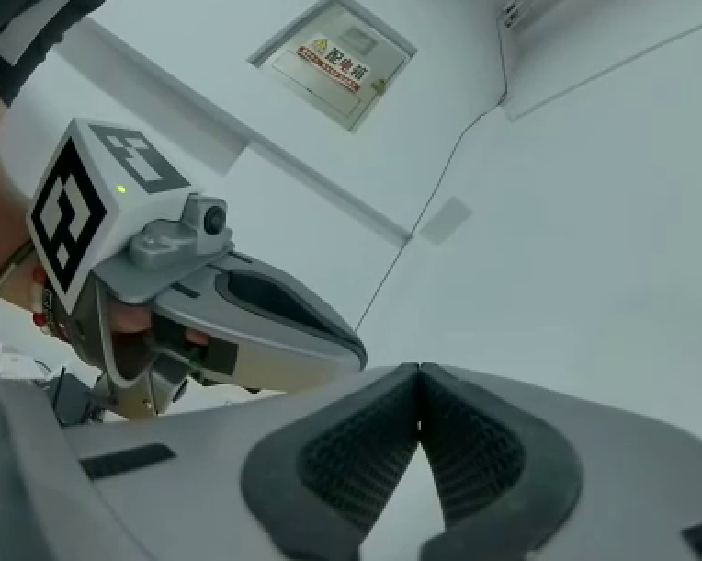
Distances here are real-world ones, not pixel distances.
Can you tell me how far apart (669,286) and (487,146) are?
885 mm

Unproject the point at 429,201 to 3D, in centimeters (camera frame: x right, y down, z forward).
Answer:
(29.7, -30.3, 101.0)

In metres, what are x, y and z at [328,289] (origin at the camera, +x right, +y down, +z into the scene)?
(-0.081, 0.033, 1.005)

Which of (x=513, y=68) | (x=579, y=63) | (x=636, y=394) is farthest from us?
(x=513, y=68)

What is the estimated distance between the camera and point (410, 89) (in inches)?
37.94

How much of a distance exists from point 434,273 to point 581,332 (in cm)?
62.0

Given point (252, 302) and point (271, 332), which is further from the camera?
point (252, 302)

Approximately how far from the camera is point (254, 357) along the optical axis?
5.69 inches

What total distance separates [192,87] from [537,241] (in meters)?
1.172

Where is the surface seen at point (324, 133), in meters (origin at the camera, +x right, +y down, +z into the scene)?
(-0.112, -0.509, 0.902)

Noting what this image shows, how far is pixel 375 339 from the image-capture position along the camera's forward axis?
41.65 inches

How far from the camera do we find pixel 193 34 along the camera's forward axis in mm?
739

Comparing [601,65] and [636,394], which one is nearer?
[636,394]

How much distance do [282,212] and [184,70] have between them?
610mm

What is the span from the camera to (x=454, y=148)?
1020mm

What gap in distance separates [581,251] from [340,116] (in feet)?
3.004

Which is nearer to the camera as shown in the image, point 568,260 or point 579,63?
point 568,260

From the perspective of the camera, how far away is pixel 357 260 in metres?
1.026

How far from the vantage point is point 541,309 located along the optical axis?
50.8 centimetres

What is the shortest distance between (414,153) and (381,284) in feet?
1.737

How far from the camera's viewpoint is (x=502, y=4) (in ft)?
3.255

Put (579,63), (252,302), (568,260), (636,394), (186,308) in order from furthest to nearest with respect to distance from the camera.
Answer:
(579,63), (568,260), (636,394), (252,302), (186,308)

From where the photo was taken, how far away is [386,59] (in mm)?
962
